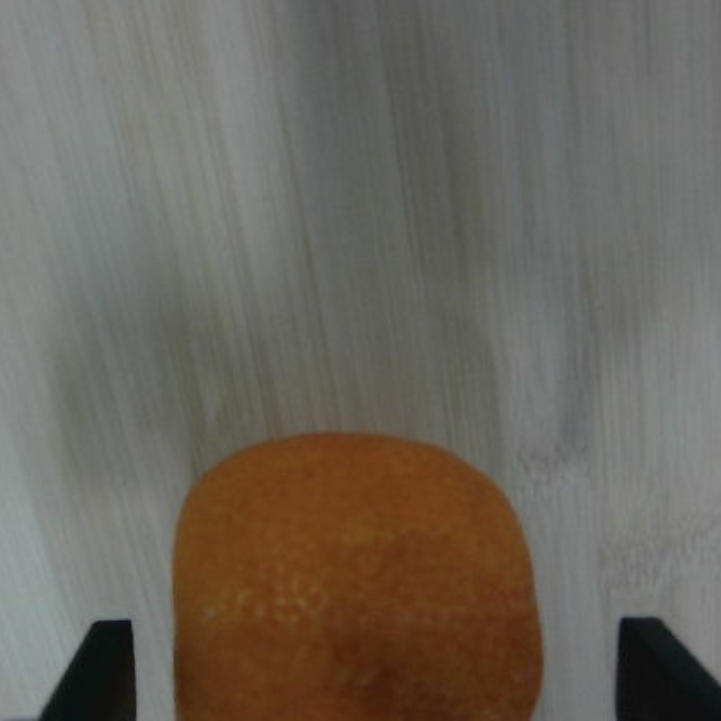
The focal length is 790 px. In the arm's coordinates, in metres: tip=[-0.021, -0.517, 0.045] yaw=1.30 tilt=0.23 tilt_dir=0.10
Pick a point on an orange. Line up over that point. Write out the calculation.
Orange: pixel (358, 616)
Going straight down, the gripper lands at: (351, 563)
Offset right in the picture ≈ -0.006 m
Offset up in the picture ≈ 0.025 m (measured in the arm's xy plane; from this camera angle, the point appears below the landing spot)
Picture right, in the arm's axes = (cos(yaw), sin(yaw)) = (cos(1.30), sin(1.30)) = (0.267, 0.964)
Picture up, in the arm's axes = (-sin(yaw), cos(yaw)) = (-0.964, 0.267)
Move = offset right × picture right + offset up × picture up = -0.006 × (0.267, 0.964) + 0.025 × (-0.964, 0.267) = (-0.026, 0.001) m
New position = tip + move = (-0.021, -0.517) + (-0.026, 0.001) = (-0.047, -0.516) m
Distance to move = √((-0.026)² + 0.001²) = 0.026 m
Lined up before the move (within 0.02 m)? 0.026 ≥ 0.02, so no
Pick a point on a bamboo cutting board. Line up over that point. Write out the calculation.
Bamboo cutting board: pixel (464, 198)
Going straight down, the gripper lands at: (351, 563)
Offset right in the picture ≈ 0.022 m
Offset up in the picture ≈ 0.085 m
Picture right, in the arm's axes = (cos(yaw), sin(yaw)) = (cos(1.30), sin(1.30)) = (0.267, 0.964)
Picture up, in the arm's axes = (-sin(yaw), cos(yaw)) = (-0.964, 0.267)
Move = offset right × picture right + offset up × picture up = 0.022 × (0.267, 0.964) + 0.085 × (-0.964, 0.267) = (-0.076, 0.044) m
New position = tip + move = (-0.021, -0.517) + (-0.076, 0.044) = (-0.097, -0.473) m
Distance to move = √((-0.076)² + 0.044²) = 0.088 m
Lined up before the move (within 0.02 m)? 0.088 ≥ 0.02, so no
